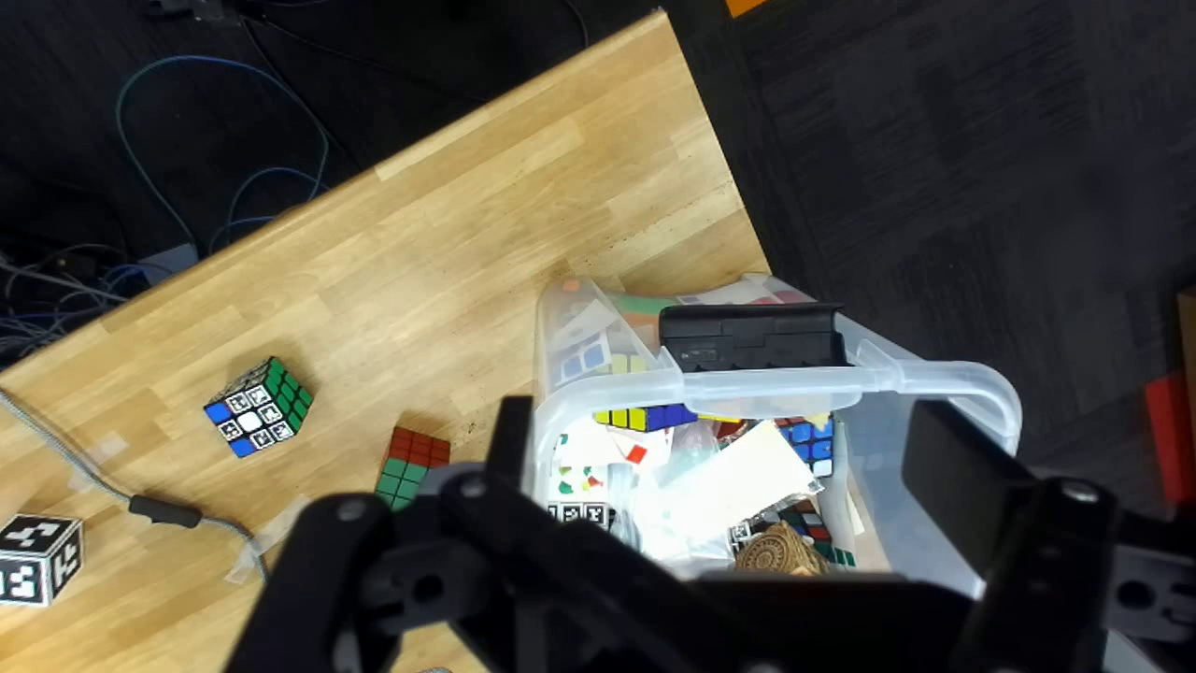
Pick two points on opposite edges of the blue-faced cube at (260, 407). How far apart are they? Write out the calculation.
True size ≈ 6.2 cm
Edge pixels: (239, 378), (283, 439)
Apparent size = sqrt((283 - 239)^2 + (439 - 378)^2) = 75 px
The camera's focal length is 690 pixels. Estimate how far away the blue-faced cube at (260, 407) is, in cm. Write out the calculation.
Distance = focal length * true size / apparent size = 690 * 6.2 / 75 = 57.0 cm
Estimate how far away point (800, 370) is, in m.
0.38
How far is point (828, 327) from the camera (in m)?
0.43
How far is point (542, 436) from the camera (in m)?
0.36
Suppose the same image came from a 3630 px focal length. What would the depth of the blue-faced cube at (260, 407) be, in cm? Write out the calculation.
Distance = focal length * true size / apparent size = 3630 * 6.2 / 75 = 300.1 cm
